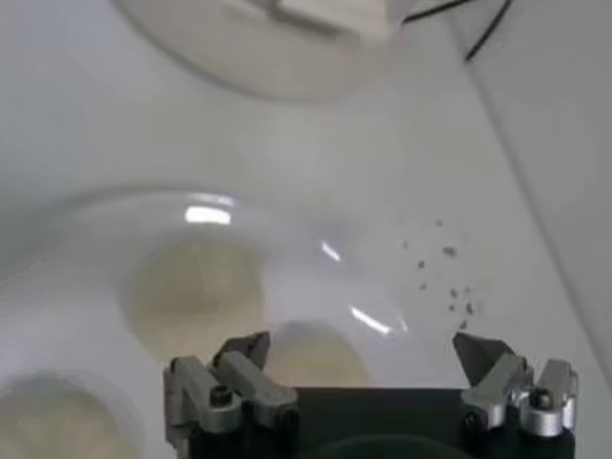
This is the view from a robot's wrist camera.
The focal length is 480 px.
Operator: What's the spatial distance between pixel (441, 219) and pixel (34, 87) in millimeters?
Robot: 327 mm
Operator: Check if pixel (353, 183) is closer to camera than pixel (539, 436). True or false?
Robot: false
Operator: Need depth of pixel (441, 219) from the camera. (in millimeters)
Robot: 428 mm
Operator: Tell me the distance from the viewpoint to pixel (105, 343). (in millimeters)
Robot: 284 mm
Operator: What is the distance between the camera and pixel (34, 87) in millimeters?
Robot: 328 mm
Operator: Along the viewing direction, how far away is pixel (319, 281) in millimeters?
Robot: 349 mm
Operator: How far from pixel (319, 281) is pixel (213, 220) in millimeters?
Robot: 86 mm
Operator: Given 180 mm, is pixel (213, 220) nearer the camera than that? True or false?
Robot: false
